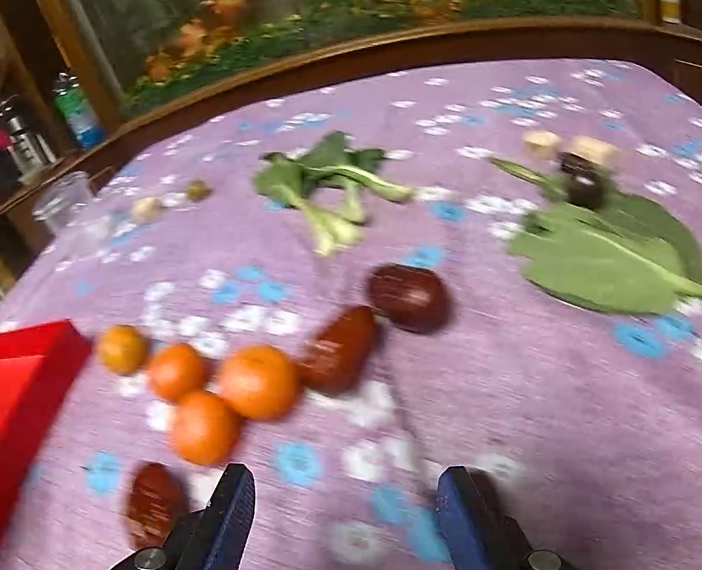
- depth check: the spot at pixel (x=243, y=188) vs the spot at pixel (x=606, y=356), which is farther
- The spot at pixel (x=243, y=188).
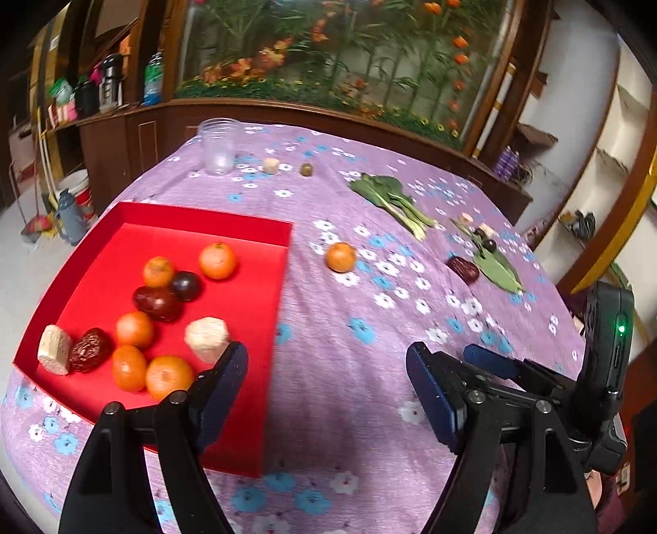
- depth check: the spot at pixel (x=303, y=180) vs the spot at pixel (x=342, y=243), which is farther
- The spot at pixel (x=303, y=180).
